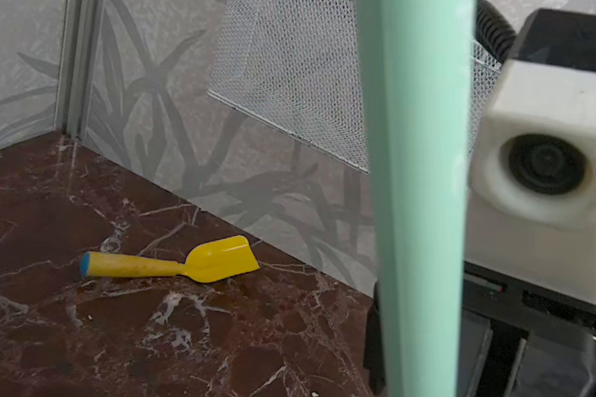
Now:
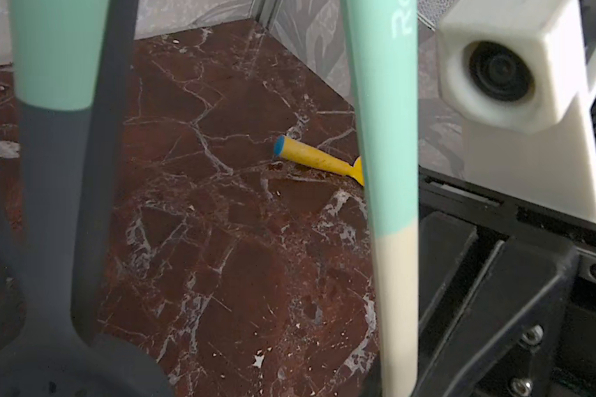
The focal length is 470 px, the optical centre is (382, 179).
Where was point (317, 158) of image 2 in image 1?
[135, 265]
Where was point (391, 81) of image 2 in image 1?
moved
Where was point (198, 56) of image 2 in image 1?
out of view
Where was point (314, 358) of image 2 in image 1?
out of view
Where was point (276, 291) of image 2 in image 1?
out of view
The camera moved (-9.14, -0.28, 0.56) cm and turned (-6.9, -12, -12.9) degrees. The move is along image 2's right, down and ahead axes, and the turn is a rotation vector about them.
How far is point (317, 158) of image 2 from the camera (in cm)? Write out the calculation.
In image 1: (135, 265)
Lens distortion: small
With the camera's turn undone = (135, 265) rotated by (6.9, 12, 12.9) degrees = (245, 162)
Shift in x = 245 − 317 = -72 px
Pixels from centre = 245 − 382 = -137 px
Depth = (focal length × move right − pixels from centre × move ahead) ÷ shift = (470 × (-9.14) − (-137) × 0.56) ÷ (-72) = (-4295.8 − (-76.72)) ÷ (-72) = -4219.08 ÷ (-72) = 58.6 cm
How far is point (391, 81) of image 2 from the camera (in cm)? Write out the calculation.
In image 1: it moved, so can't triangulate
Estimated depth ≈ 8.6 cm
